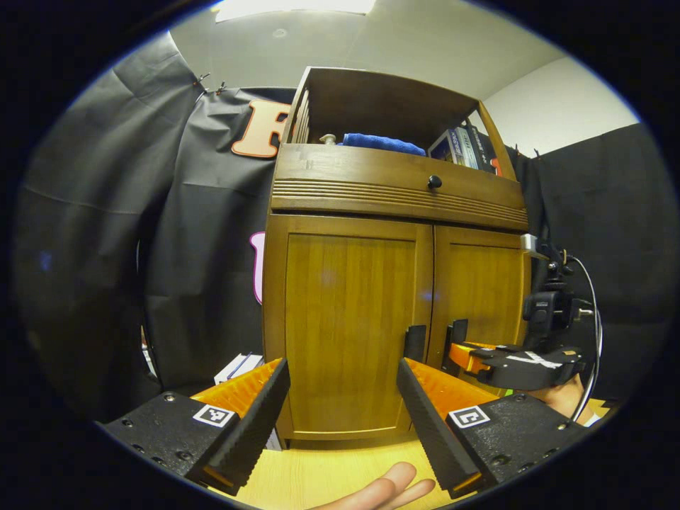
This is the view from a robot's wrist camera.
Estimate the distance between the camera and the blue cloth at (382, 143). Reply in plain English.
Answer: About 39.6 centimetres.
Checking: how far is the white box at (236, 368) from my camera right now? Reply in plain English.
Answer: About 36.2 centimetres from the camera.
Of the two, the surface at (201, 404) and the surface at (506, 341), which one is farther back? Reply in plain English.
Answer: The surface at (506, 341) sits farther back.
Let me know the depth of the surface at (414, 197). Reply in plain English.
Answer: I'd estimate 36.3 centimetres.
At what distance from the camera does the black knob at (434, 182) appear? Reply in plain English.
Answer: I'd estimate 35.2 centimetres.
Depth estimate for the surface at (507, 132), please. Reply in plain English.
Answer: Roughly 92.9 centimetres.
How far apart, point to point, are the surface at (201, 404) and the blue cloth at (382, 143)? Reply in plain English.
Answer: Somewhere around 48.8 centimetres.
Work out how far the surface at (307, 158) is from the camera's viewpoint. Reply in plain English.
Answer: The camera is 35.7 centimetres from the surface at (307, 158).
